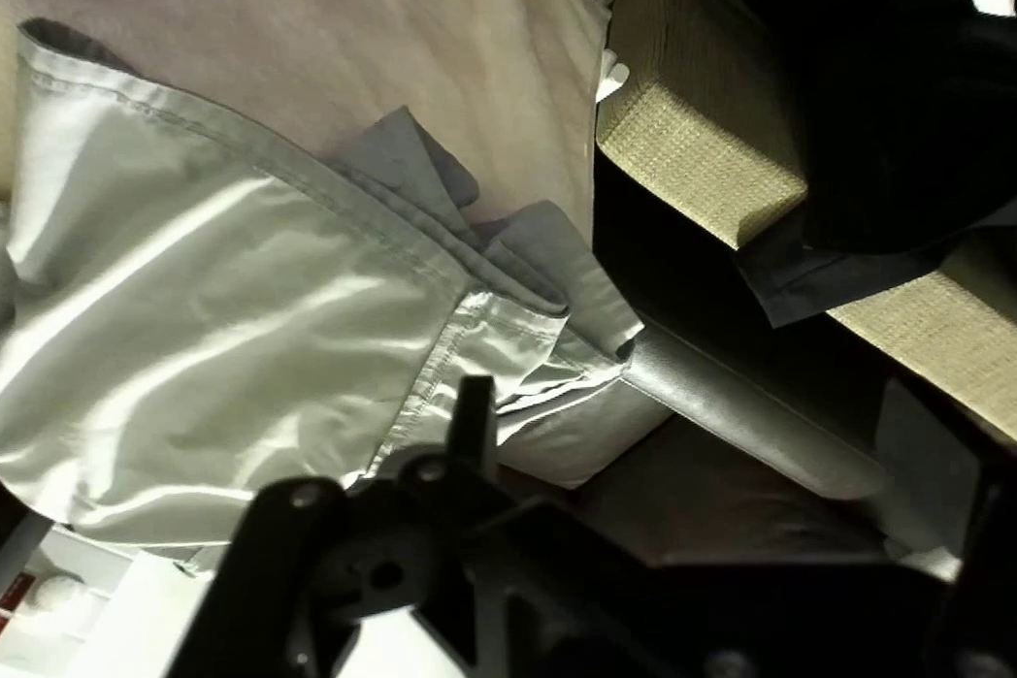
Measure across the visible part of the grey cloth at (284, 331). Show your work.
Actual size ≈ 27.7 cm
Opposite edges: (12, 265), (573, 403)
Size in pixels = √((573 - 12)² + (403 - 265)²) = 578 px
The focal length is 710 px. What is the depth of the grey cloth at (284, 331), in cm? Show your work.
Depth = focal length × actual size / size in pixels = 710 × 27.7 / 578 = 34.0 cm
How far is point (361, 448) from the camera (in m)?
0.380
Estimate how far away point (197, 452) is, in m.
0.409
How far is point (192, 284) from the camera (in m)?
0.341
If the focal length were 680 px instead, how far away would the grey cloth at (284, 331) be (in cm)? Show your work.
Depth = focal length × actual size / size in pixels = 680 × 27.7 / 578 = 32.6 cm
